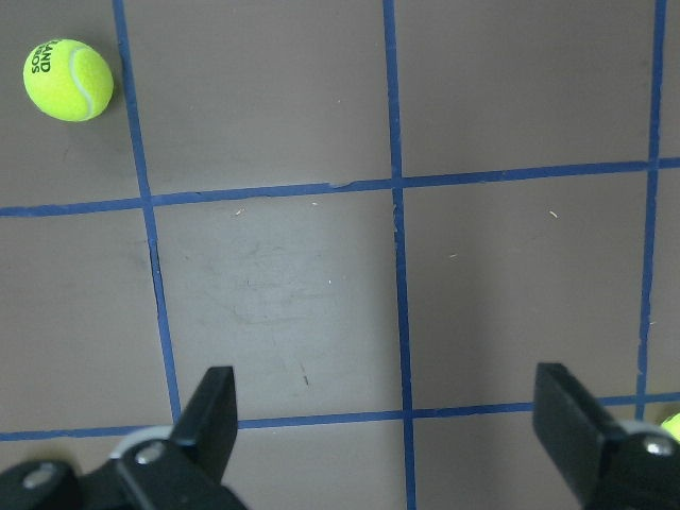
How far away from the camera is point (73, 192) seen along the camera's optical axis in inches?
18.42

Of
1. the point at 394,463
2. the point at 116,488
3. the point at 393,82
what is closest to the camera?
the point at 116,488

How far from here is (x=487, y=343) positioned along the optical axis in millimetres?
491

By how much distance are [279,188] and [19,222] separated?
254mm

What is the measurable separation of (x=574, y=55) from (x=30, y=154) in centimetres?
51.0

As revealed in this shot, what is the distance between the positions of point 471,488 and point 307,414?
190 millimetres

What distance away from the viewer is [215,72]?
44.8cm

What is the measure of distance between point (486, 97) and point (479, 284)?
17.5cm

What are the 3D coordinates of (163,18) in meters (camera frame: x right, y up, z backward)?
(-0.161, 0.213, -0.441)

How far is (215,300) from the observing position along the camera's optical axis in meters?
0.486

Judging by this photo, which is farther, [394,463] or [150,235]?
[394,463]

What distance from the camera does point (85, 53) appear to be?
40.4 centimetres

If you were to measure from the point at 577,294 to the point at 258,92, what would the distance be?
36.0cm

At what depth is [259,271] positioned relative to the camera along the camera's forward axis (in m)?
0.480

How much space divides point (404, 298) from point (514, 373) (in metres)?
0.137

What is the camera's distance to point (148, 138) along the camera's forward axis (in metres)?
0.459

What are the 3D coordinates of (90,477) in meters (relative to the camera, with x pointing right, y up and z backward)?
(-0.051, -0.045, -0.099)

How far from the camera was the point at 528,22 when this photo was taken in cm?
43.9

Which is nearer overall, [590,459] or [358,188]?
[590,459]

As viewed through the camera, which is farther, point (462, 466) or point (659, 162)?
point (462, 466)

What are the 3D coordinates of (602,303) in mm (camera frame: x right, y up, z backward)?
(255, -46, -483)

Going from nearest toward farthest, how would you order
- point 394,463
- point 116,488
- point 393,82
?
point 116,488, point 393,82, point 394,463

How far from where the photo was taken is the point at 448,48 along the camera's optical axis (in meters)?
0.443
